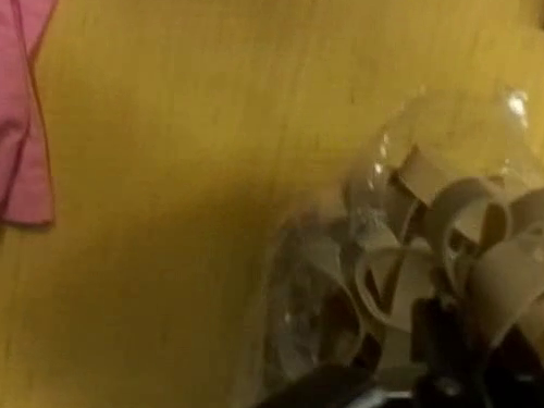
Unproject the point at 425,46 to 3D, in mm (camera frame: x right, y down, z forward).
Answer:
(75, -76, 392)

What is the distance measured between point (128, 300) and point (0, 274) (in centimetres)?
8.2

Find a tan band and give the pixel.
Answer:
[507, 283]

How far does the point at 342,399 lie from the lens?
117 mm

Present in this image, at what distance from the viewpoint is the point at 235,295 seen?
441 mm

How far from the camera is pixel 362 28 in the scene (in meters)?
0.400

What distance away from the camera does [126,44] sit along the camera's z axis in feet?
1.443

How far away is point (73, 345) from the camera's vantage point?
1.561 feet

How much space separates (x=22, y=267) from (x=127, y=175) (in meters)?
0.089

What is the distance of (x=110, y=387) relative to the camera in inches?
18.61

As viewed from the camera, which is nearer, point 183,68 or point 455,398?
point 455,398

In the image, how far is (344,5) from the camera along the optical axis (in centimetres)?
40.2

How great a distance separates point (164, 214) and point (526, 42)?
0.684 feet

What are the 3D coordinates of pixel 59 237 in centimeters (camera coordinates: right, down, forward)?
(-12.1, 2.0, 46.8)

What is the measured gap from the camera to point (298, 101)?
1.362 ft

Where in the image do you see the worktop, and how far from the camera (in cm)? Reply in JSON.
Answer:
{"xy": [157, 120], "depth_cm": 44.0}

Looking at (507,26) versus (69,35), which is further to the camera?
(69,35)

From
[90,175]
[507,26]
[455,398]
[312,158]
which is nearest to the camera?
[455,398]
